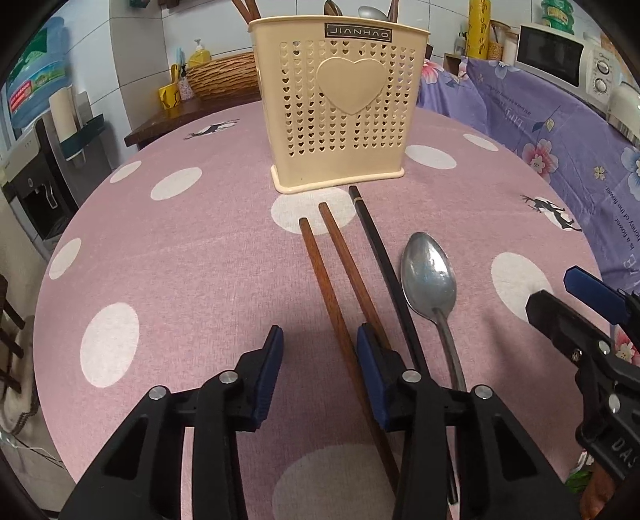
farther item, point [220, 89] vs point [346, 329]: Point [220, 89]
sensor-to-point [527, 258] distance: 16 cm
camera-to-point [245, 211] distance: 20 cm
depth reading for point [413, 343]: 12 cm
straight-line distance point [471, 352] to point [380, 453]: 8 cm
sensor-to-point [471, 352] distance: 12 cm
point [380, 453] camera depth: 9 cm
